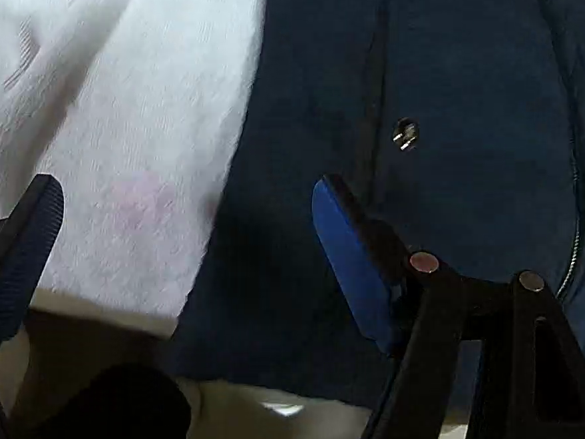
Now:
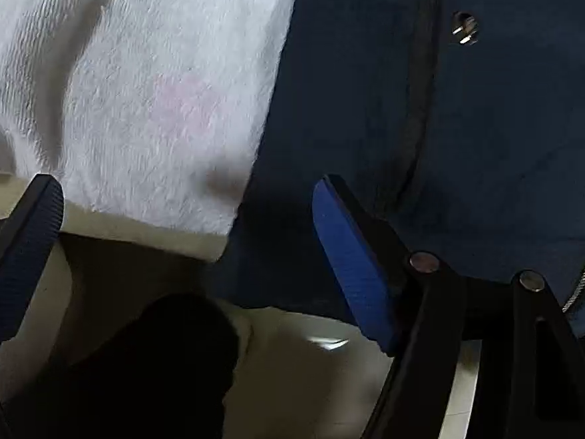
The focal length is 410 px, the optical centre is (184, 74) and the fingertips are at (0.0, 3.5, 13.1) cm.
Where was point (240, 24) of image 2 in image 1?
[195, 129]
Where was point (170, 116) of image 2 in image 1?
[127, 212]
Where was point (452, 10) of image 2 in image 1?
[395, 118]
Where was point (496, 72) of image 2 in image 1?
[434, 172]
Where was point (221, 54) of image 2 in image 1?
[177, 157]
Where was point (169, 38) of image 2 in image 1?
[129, 138]
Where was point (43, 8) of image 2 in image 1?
[14, 102]
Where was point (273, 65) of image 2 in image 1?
[224, 170]
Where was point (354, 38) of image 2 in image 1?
[299, 147]
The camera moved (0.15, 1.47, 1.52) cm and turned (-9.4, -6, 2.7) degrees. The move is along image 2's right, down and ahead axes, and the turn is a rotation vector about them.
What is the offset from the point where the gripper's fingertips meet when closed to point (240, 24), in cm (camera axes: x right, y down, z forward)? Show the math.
Same point in image 1: (195, 129)
Lens distortion: small
With the camera's turn undone = (195, 129) rotated by (9.4, 6, -2.7) degrees = (239, 60)
Disparity in y = 60 - 24 = 36 px
Pixels from centre = 60 - 74 = -14 px
Depth = (focal length × move down - pixels from centre × move ahead) / disparity = (410 × 1.47 - (-14) × 1.52) / 36 = (602.7 - (-21.28)) / 36 = 623.98 / 36 = 17.3 cm
Right of the camera = (x - centre x) × depth / focal length = (240 - 184) × 17.3 / 410 = 2.4 cm
Down from the camera = (y - centre y) × depth / focal length = (24 - 74) × 17.3 / 410 = -2.1 cm
Offset = (right, down, depth) - fingertips = (2.4, -2.1, 17.3) - (0.0, 3.5, 13.1) = (2.4, -5.6, 4.2) cm
Would closing now pinch that exact spot? no
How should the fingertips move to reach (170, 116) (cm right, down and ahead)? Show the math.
Same point in image 1: (127, 212)
Lens distortion: too large to triangulate
Estimated depth ≈ 16.8 cm
Right of the camera = (x - centre x) × depth / focal length = (170 - 184) × 16.8 / 410 = -0.6 cm
Down from the camera = (y - centre y) × depth / focal length = (116 - 74) × 16.8 / 410 = 1.7 cm
Offset = (right, down, depth) - fingertips = (-0.6, 1.7, 16.8) - (0.0, 3.5, 13.1) = (-0.6, -1.8, 3.7) cm
Would closing now pinch that exact spot? no
